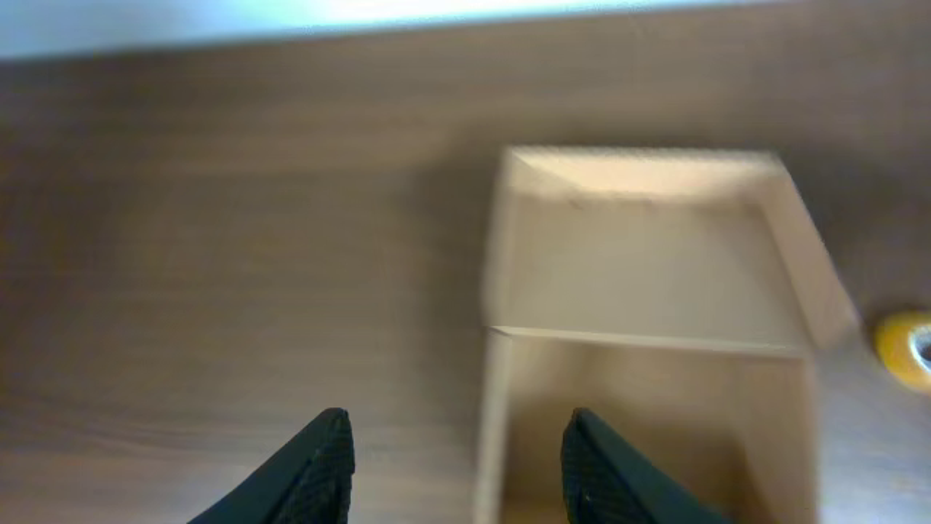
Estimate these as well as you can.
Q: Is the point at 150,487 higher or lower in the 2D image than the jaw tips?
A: In the 2D image, the point at 150,487 appears lower than the jaw tips.
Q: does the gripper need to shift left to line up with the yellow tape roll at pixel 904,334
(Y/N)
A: N.
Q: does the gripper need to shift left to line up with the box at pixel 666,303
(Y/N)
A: N.
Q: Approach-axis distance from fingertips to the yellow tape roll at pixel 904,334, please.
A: The gripper's remaining advance to be level with the yellow tape roll at pixel 904,334 is 219 mm.
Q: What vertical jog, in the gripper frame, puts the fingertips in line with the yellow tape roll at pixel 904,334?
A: The up/down offset of the yellow tape roll at pixel 904,334 from the tool axis, in the gripper's frame, is 127 mm down.
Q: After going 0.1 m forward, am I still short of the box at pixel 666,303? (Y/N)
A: Y.
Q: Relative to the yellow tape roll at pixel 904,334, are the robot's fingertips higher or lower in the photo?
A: The robot's fingertips are lower in the photo.
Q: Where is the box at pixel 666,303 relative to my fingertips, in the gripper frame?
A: Measured from the fingertips in the gripper frame, the box at pixel 666,303 lies 132 mm right, 88 mm down and 196 mm forward.
